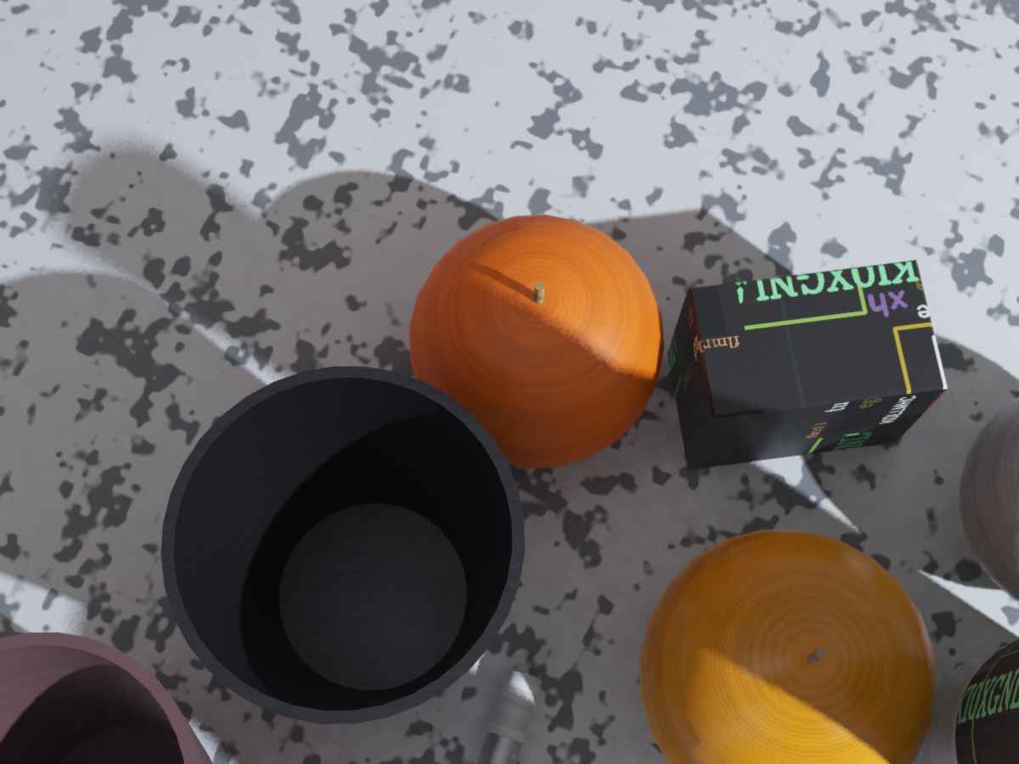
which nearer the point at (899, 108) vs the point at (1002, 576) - the point at (1002, 576)
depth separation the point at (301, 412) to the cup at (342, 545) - 5.7 centimeters
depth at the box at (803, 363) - 38.6 centimeters
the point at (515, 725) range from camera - 40.1 centimeters
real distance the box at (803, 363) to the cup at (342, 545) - 14.2 centimeters
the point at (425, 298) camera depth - 39.7 centimeters
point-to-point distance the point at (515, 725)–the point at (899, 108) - 23.4 centimeters
